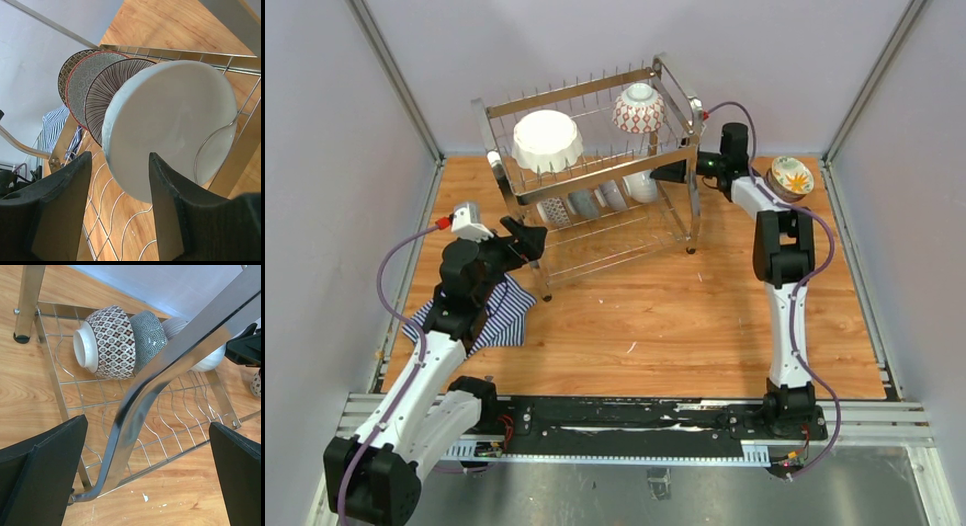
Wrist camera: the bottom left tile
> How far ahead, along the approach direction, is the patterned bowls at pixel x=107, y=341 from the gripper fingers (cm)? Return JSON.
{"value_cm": 15.4}
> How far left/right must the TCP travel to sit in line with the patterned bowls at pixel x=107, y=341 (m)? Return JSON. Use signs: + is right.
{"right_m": -0.057}
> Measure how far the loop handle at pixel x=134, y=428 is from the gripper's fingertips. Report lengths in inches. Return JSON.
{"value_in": 0.5}
